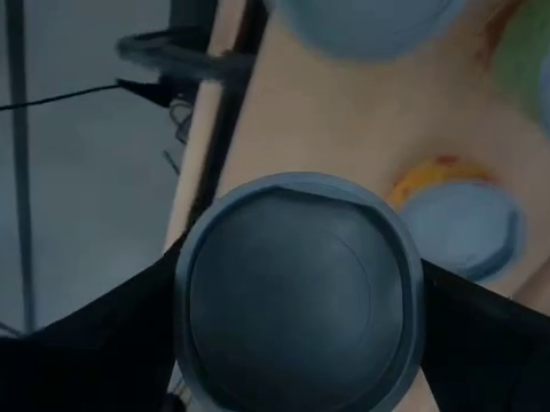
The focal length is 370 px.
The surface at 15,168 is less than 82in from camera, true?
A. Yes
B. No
A
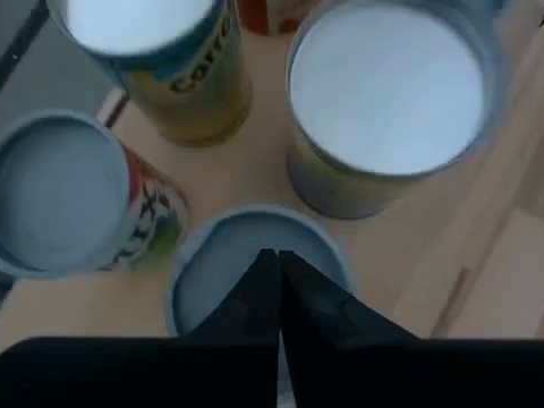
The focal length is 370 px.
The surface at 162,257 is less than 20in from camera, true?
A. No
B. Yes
B
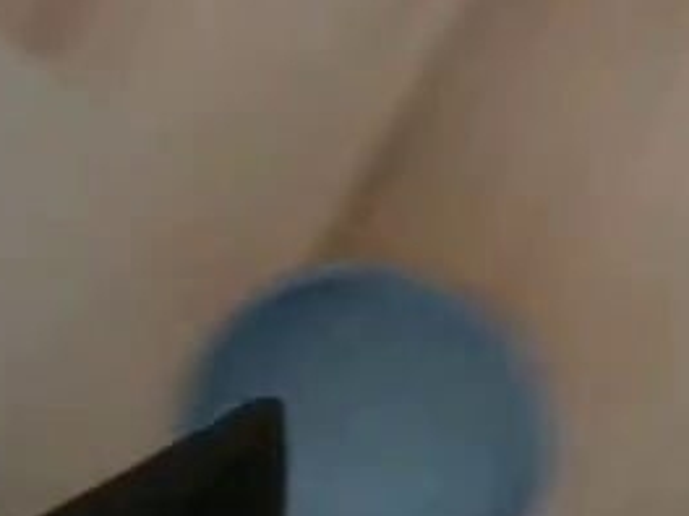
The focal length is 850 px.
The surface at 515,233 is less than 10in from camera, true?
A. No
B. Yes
B
